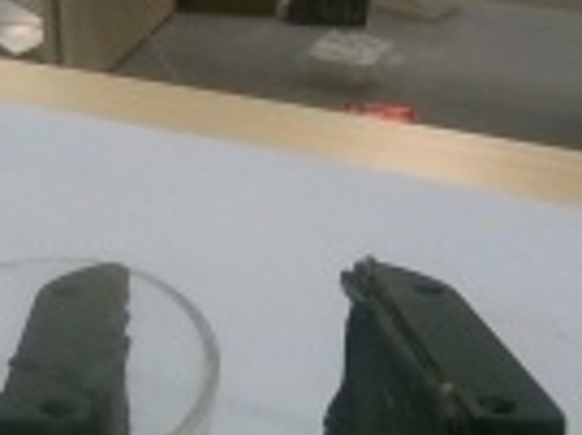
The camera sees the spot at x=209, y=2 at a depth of 2422 millimeters.
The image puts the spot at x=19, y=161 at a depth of 423 millimeters.
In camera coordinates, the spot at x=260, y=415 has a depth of 299 millimeters.
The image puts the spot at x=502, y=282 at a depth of 372 millimeters.
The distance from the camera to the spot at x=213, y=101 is 535 millimeters.
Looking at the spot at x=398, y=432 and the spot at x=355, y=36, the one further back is the spot at x=355, y=36.
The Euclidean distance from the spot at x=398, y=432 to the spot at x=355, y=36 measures 2193 millimeters.
